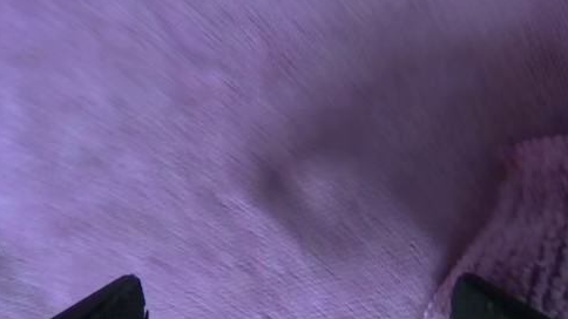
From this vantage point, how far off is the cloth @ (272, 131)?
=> 131 millimeters
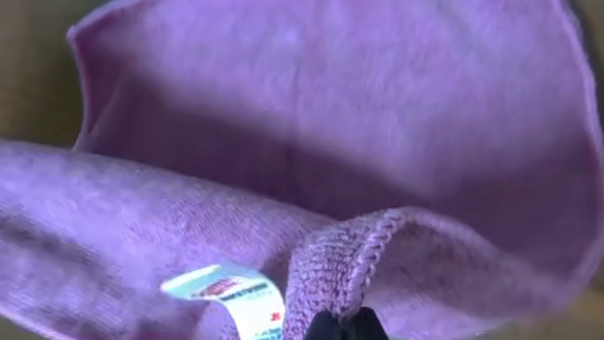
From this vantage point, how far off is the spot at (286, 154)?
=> 231 millimeters
